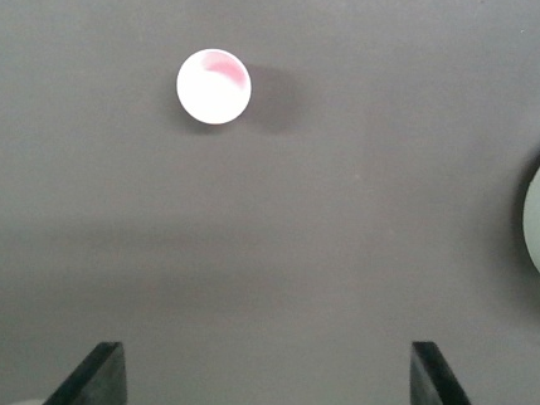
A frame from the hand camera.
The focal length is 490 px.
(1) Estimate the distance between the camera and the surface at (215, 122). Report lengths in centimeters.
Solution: 54.2 cm
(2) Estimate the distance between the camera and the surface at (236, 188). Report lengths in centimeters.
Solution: 61.8 cm
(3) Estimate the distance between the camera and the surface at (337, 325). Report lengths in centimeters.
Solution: 66.0 cm
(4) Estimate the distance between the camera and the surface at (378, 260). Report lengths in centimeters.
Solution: 63.5 cm
